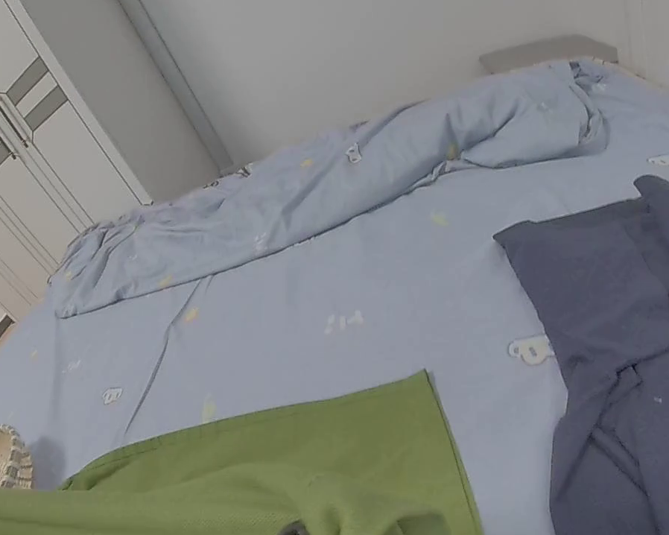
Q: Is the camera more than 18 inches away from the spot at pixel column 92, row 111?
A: Yes
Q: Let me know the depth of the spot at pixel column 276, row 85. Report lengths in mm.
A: 1505 millimetres
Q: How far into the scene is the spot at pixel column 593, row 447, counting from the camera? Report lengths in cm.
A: 24.5 centimetres
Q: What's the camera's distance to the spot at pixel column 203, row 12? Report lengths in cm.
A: 133.8 centimetres
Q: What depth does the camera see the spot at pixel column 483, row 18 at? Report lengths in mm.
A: 1241 millimetres
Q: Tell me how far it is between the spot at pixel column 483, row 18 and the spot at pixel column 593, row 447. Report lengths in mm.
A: 1476 millimetres
